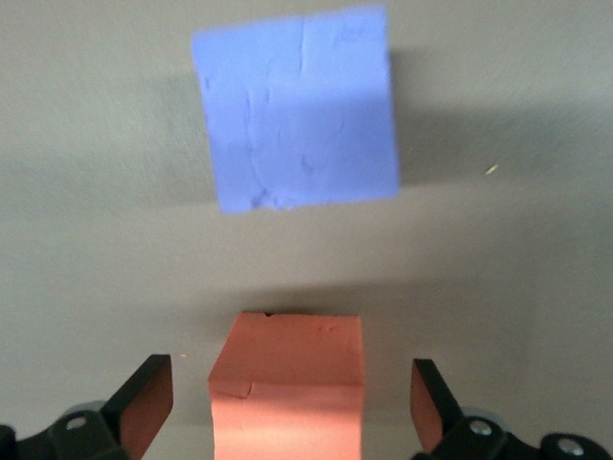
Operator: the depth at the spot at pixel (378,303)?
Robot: about 20.7 centimeters
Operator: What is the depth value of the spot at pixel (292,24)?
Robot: about 12.4 centimeters
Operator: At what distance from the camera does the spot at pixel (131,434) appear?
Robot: about 12.1 centimeters
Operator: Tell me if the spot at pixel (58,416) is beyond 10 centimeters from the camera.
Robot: yes
